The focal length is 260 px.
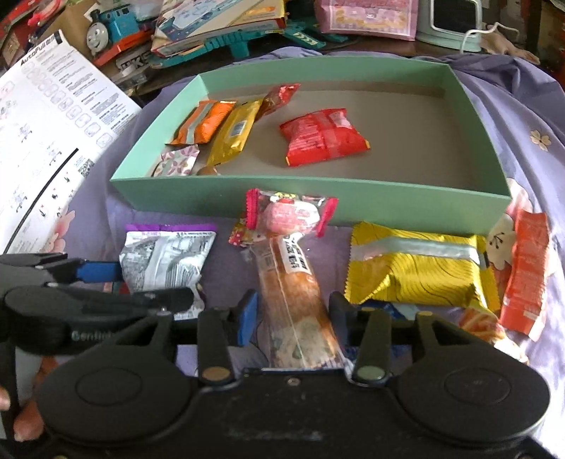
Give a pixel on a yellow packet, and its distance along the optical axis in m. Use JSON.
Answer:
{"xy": [417, 268], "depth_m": 0.160}

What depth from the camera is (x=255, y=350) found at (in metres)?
0.175

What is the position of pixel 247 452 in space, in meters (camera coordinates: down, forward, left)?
(0.039, 0.033, 0.008)

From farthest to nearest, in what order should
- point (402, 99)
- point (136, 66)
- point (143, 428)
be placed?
point (136, 66) > point (402, 99) > point (143, 428)

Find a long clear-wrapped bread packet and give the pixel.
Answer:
(296, 292)

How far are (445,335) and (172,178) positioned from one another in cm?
22.4

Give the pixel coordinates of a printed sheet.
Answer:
(52,123)

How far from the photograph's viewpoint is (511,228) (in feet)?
0.590

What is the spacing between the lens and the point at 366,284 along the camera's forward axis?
16.9 centimetres

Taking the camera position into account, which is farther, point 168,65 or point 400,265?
point 168,65

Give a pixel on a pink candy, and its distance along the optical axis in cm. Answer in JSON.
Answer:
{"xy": [293, 212], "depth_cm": 18.8}

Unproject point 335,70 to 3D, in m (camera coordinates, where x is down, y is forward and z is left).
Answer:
(-0.226, 0.310, -0.059)

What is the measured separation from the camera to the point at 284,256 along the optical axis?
152 mm

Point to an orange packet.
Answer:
(525, 275)

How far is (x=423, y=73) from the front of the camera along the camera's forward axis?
0.273 metres

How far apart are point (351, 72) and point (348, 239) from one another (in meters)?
0.250

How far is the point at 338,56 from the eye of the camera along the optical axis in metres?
0.291

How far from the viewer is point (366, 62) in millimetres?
288

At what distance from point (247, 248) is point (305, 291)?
0.096 metres

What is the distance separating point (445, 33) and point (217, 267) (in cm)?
61.8

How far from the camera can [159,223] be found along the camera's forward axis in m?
0.260

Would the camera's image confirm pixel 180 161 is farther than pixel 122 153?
No

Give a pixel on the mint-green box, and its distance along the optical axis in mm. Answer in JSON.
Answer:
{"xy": [282, 186], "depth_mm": 189}
